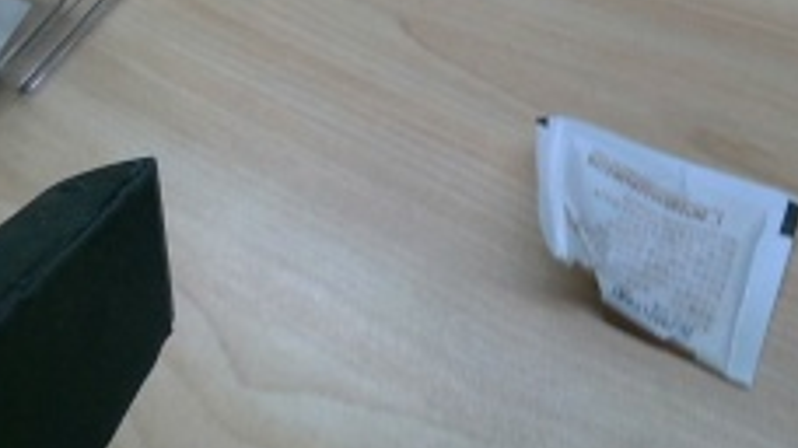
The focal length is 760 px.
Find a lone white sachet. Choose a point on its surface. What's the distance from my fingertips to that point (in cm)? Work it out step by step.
Where the fingertips would meet: pixel (499, 198), depth ≈ 11.2 cm
Lone white sachet: pixel (663, 246), depth ≈ 17.7 cm
Ahead = object depth - fingertip depth = 17.7 - 11.2 = 6.5 cm
Right of the fingertips ≈ 4.4 cm
Down from the fingertips ≈ 1.6 cm
Straight-line distance = sqrt(ahead^2 + right^2 + down^2) = sqrt(6.5^2 + 4.4^2 + 1.6^2) = 8.0 cm
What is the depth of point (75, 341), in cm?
7.2
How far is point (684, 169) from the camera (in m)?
0.19
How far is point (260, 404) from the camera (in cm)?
17.2
